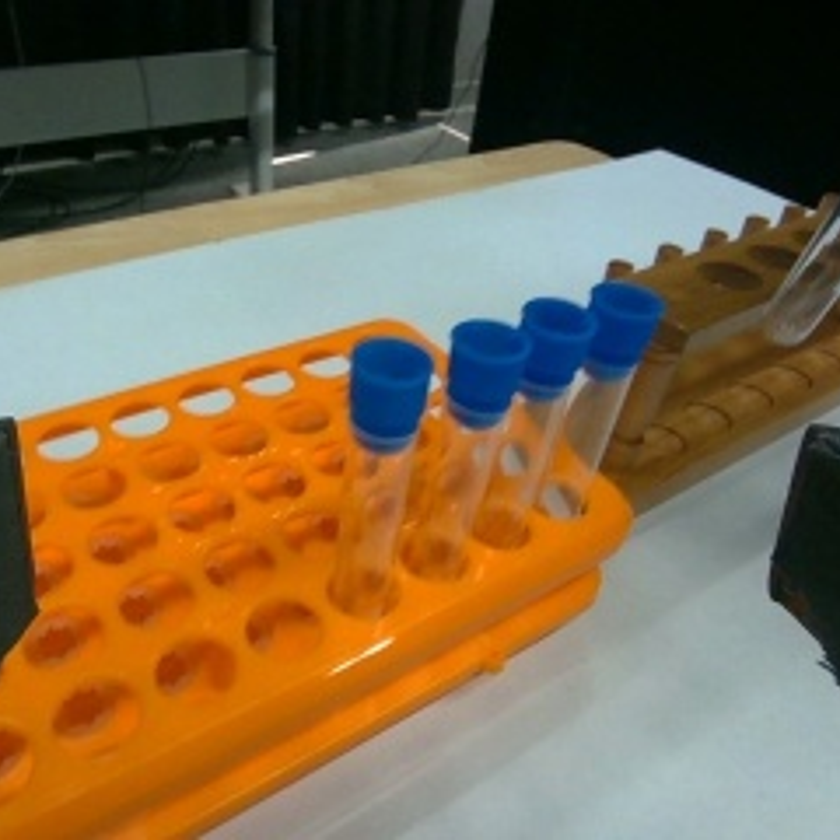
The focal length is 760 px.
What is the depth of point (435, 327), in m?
0.383
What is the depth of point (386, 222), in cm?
48.1
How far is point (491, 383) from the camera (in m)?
0.154
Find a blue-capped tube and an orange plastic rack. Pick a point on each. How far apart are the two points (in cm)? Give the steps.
Blue-capped tube: at (386, 358), depth ≈ 14.7 cm
Orange plastic rack: at (190, 680), depth ≈ 17.2 cm
Offset across the image ≈ 8.3 cm
Depth offset = 17.2 - 14.7 = 2.5 cm
Distance = √(offset across the image² + depth offset²) = √(8.3² + 2.5²) = 8.7 cm
